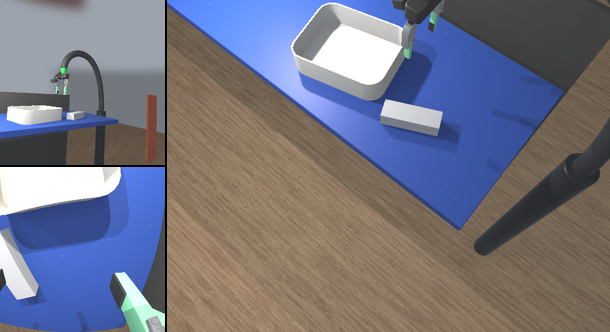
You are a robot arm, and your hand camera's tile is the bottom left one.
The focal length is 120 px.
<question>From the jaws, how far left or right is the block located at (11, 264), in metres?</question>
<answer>0.104 m left</answer>
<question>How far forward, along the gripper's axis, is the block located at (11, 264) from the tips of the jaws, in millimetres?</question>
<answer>Approximately 114 mm</answer>
